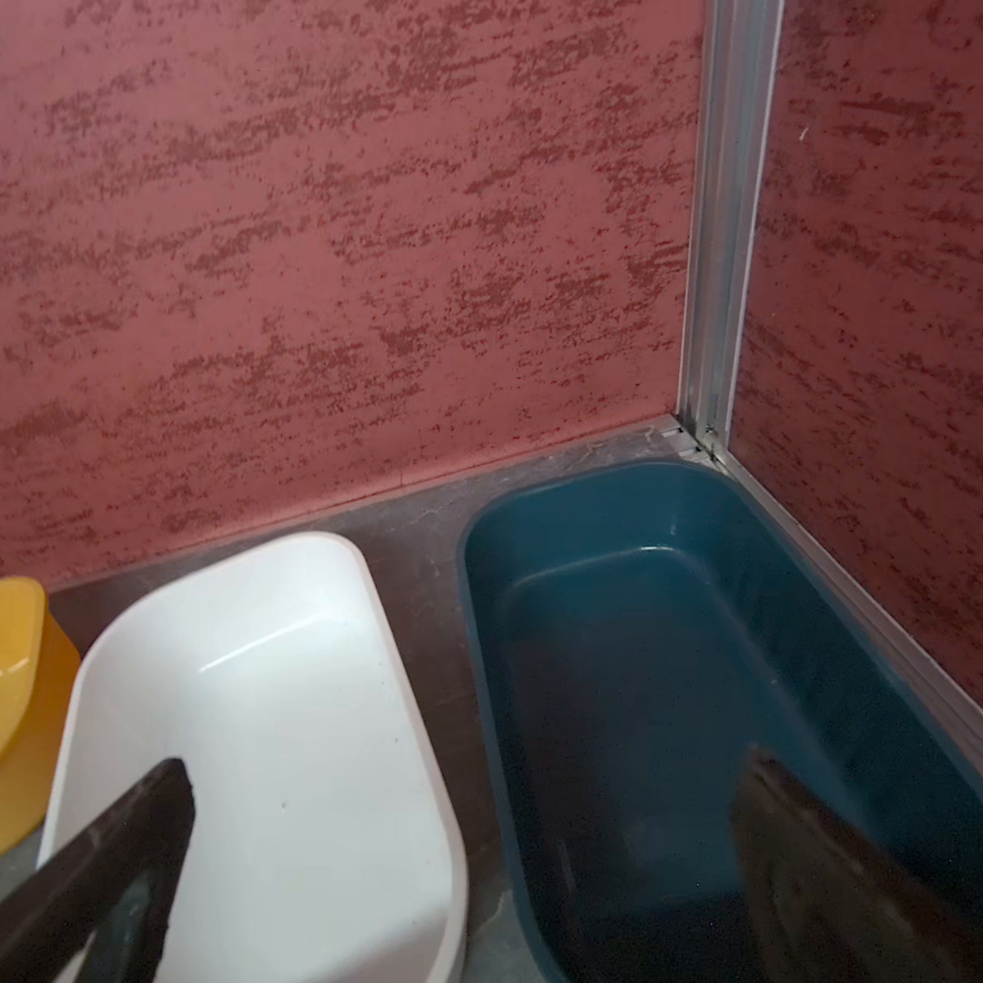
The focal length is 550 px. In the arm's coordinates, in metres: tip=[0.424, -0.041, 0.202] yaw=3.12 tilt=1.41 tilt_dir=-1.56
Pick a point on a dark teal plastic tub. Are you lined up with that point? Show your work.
Dark teal plastic tub: at (663, 643)
Spot straight below the gripper: below the picture
Error right in the picture ≈ 0.086 m
Error up in the picture ≈ 0.154 m
Picture right, in the arm's axes = (cos(yaw), sin(yaw)) = (cos(3.12), sin(3.12)) = (-1.000, 0.022)
Picture up, in the arm's axes = (-sin(yaw), cos(yaw)) = (-0.022, -1.000)
Move = error right × picture right + error up × picture up = 0.086 × (-1.000, 0.022) + 0.154 × (-0.022, -1.000) = (-0.089, -0.152) m
New position = tip + move = (0.424, -0.041) + (-0.089, -0.152) = (0.335, -0.193) m
Length of the move = √((-0.089)² + (-0.152)²) = 0.176 m
Lined up (within 0.02 m)? 0.176 ≥ 0.02, so no
